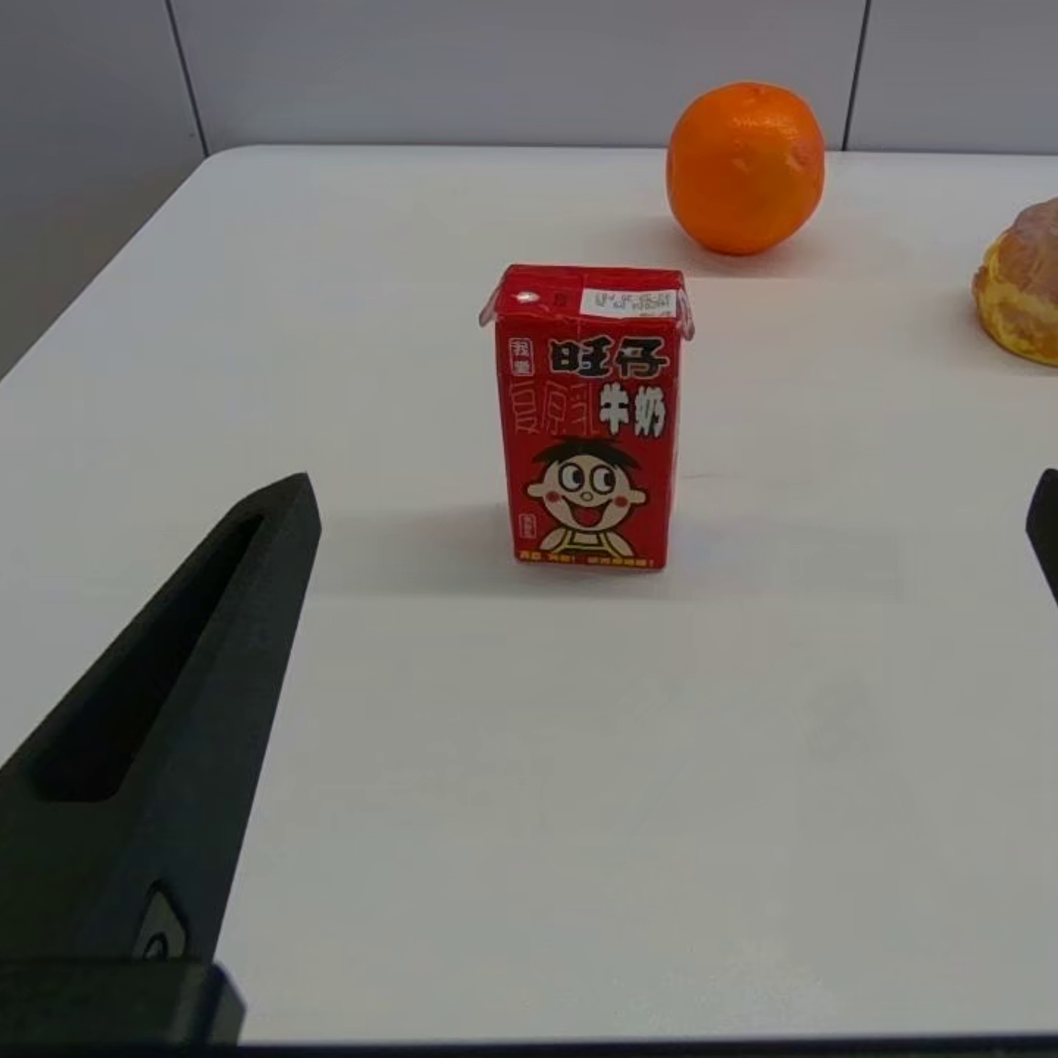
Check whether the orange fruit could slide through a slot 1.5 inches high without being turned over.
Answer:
nope
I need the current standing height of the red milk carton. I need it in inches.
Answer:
approximately 3.4 inches
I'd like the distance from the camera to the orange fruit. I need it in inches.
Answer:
approximately 16.8 inches
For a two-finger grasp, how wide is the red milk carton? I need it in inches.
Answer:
approximately 1.9 inches
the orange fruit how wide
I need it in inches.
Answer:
approximately 2.9 inches
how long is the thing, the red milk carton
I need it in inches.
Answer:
approximately 3.5 inches
